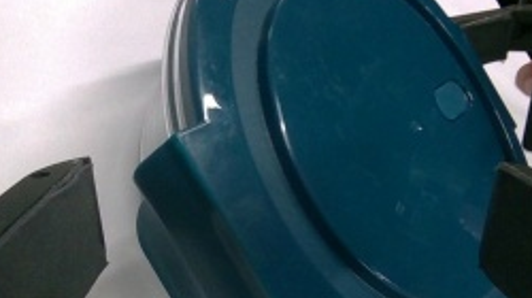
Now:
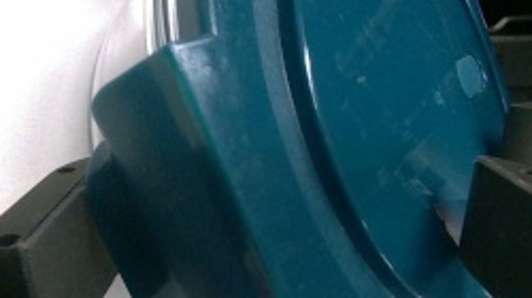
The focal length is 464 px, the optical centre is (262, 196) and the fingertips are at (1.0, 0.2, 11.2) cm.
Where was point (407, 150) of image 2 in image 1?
[385, 177]
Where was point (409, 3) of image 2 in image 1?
[380, 52]
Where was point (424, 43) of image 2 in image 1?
[399, 83]
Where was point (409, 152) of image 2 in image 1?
[388, 178]
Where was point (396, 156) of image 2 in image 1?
[375, 184]
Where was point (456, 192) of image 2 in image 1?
[443, 205]
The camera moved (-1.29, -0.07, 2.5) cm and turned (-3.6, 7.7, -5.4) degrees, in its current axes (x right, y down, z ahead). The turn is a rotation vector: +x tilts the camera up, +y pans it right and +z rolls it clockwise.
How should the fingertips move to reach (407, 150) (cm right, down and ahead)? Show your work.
Same point in image 1: (385, 177)
Lens distortion: small
With the camera's turn undone = (385, 177) rotated by (3.6, -7.7, 5.4) degrees = (323, 157)
Disparity in x = 323 - 407 = -84 px
Pixels from centre = 323 - 262 = 61 px
Depth = (focal length × move right - pixels from centre × move ahead) / disparity = (464 × (-1.29) - 61 × 2.5) / (-84) = (-598.56 - 152.5) / (-84) = -751.06 / (-84) = 8.9 cm
Right of the camera = (x - centre x) × depth / focal length = (407 - 262) × 8.9 / 464 = 2.8 cm
Down from the camera = (y - centre y) × depth / focal length = (150 - 196) × 8.9 / 464 = -0.9 cm
From the fingertips = (right, down, depth) - fingertips = (2.8, -0.9, 8.9) - (1.0, 0.2, 11.2) = (1.8, -1.1, -2.3) cm
Would the fingertips close on that exact spot? maybe
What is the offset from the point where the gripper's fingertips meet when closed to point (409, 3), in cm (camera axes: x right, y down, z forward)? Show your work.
Same point in image 1: (380, 52)
Lens distortion: small
With the camera's turn undone = (380, 52) rotated by (3.6, -7.7, 5.4) degrees = (331, 33)
Disparity in x = 331 - 409 = -78 px
Pixels from centre = 331 - 262 = 69 px
Depth = (focal length × move right - pixels from centre × move ahead) / disparity = (464 × (-1.29) - 69 × 2.5) / (-78) = (-598.56 - 172.5) / (-78) = -771.06 / (-78) = 9.9 cm
Right of the camera = (x - centre x) × depth / focal length = (409 - 262) × 9.9 / 464 = 3.1 cm
Down from the camera = (y - centre y) × depth / focal length = (3 - 196) × 9.9 / 464 = -4.1 cm
From the fingertips = (right, down, depth) - fingertips = (3.1, -4.1, 9.9) - (1.0, 0.2, 11.2) = (2.1, -4.3, -1.3) cm
Would the fingertips close on that exact spot? no
